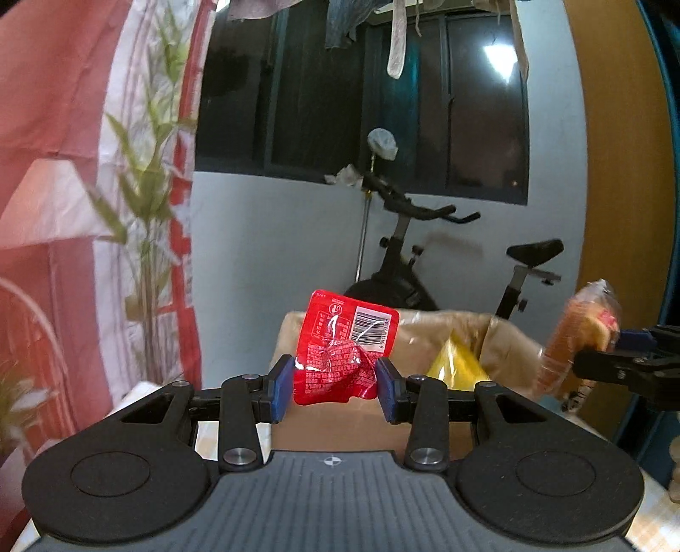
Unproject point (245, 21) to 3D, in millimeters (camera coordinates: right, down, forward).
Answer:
(-418, -1284, 1087)

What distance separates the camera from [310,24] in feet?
4.452

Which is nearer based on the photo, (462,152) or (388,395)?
(388,395)

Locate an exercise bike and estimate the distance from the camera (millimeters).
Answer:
[408, 263], 1387 millimeters

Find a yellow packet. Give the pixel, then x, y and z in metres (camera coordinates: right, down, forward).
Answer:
(457, 364), at (0.128, 0.079, 0.301)

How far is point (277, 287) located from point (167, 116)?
3.121 ft

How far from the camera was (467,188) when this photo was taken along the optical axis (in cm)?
150.7

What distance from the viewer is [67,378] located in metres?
0.356

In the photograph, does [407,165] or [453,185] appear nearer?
[453,185]

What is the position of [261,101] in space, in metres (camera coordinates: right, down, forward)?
(-0.338, -0.891, 1.312)

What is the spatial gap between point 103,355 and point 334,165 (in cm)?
155.3

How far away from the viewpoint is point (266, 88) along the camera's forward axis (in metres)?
1.289

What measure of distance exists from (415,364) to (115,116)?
2.093ft

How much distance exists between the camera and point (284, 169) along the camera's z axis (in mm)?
1441

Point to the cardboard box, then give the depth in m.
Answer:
[331,421], 0.218 m

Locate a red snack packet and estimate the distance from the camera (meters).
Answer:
(347, 356), 0.160 meters

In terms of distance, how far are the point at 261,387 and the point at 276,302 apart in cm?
135.4

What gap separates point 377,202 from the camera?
1.783 meters

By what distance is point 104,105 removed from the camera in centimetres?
36.3

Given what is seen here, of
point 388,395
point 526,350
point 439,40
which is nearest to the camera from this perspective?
point 388,395

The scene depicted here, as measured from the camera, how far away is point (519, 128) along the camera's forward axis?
48.01 inches

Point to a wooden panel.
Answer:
(621, 170)
